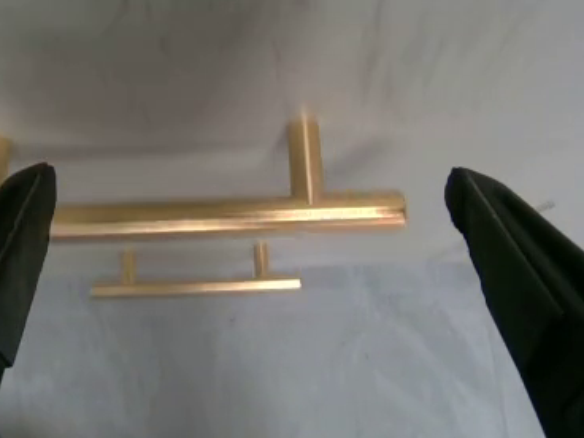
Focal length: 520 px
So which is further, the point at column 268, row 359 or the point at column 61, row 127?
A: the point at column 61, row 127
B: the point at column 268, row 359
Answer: B
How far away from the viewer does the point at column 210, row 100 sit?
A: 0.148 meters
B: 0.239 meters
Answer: A
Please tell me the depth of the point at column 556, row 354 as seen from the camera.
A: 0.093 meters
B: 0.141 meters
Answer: A
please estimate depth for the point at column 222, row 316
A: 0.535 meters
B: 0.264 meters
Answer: A
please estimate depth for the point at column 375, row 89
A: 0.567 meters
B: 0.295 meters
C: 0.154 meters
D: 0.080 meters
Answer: C
